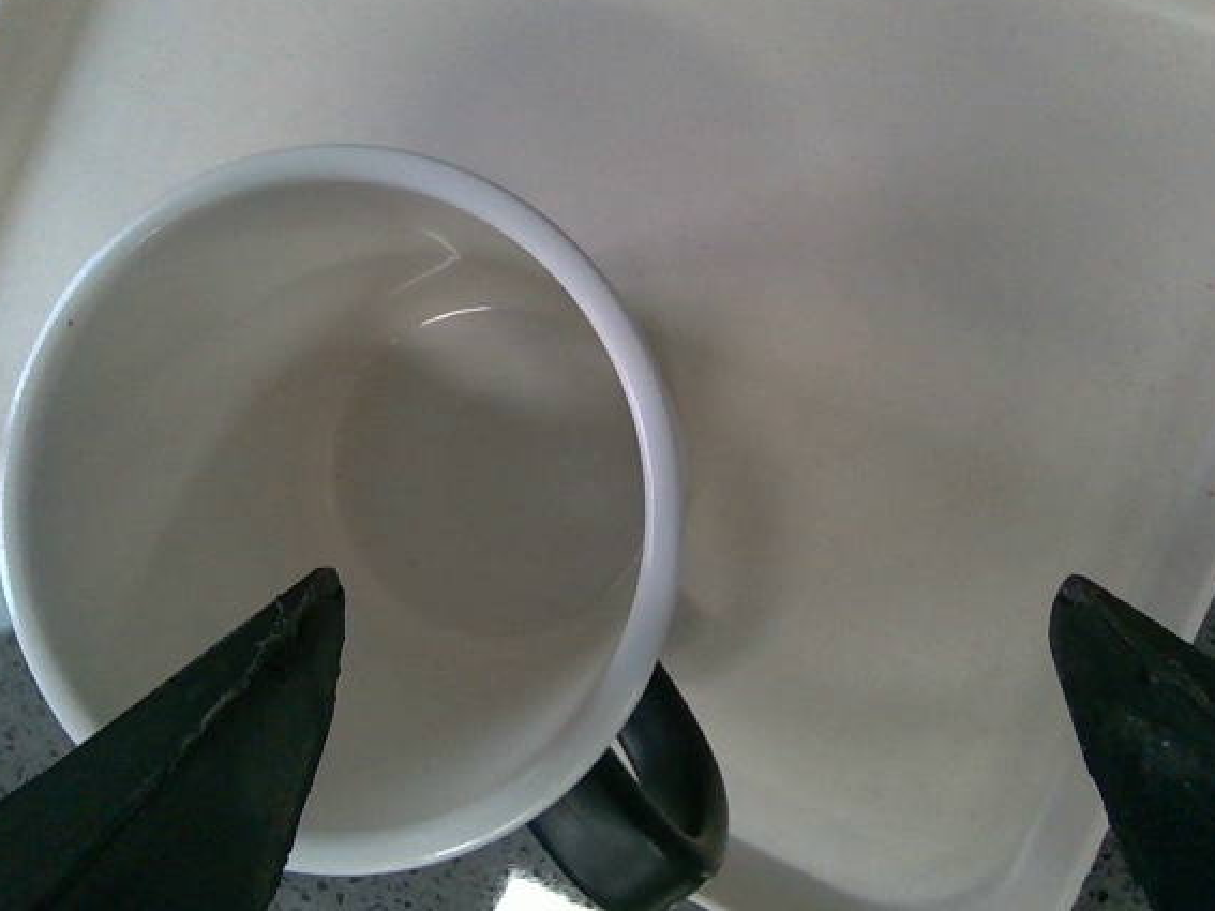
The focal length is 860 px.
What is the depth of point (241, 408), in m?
0.154
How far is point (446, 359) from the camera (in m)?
0.199
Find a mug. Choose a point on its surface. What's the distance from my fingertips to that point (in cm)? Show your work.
Where the fingertips would meet: pixel (695, 598), depth ≈ 10.0 cm
Mug: pixel (468, 344), depth ≈ 19.9 cm
Ahead = object depth - fingertip depth = 19.9 - 10.0 = 9.9 cm
Right of the fingertips ≈ -4.5 cm
Down from the fingertips ≈ -3.7 cm
Total distance = √(ahead² + right² + down²) = √(9.9² + (-4.5)² + (-3.7)²) = 11.5 cm
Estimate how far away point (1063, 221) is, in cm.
18.5
